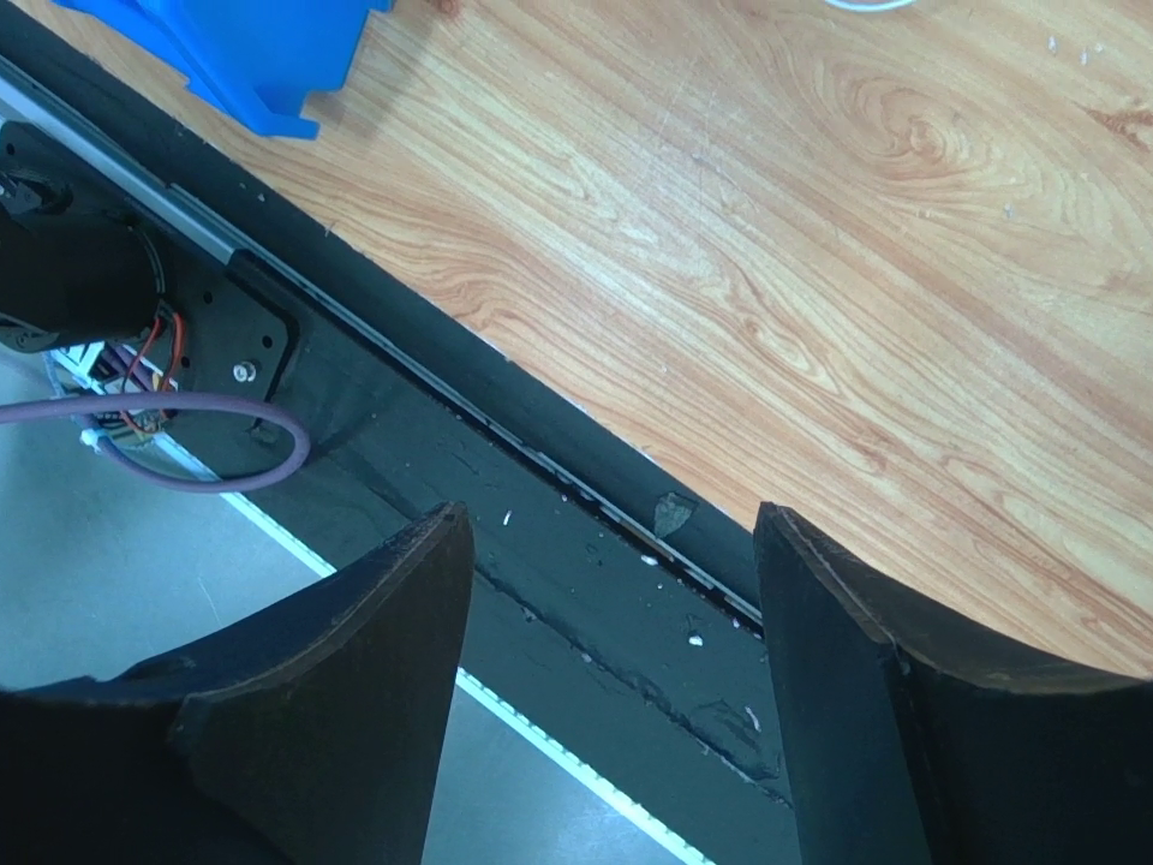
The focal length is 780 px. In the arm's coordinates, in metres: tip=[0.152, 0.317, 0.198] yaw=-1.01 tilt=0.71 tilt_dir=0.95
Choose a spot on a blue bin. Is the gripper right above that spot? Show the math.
Blue bin: pixel (263, 52)
Where the gripper would land: (754, 370)
Offset right in the image ≈ -0.176 m
Offset up in the image ≈ 0.124 m
Image right, in the arm's axes = (cos(yaw), sin(yaw)) = (cos(-1.01), sin(-1.01)) = (0.532, -0.847)
Image up, in the arm's axes = (-sin(yaw), cos(yaw)) = (0.847, 0.532)
Move = offset right · image right + offset up · image up = -0.176 · (0.532, -0.847) + 0.124 · (0.847, 0.532) = (0.011, 0.215) m
New position = tip + move = (0.152, 0.317) + (0.011, 0.215) = (0.163, 0.532) m
Length of the move = √(0.011² + 0.215²) = 0.215 m
Lined up (within 0.02 m)? 0.215 ≥ 0.02, so no
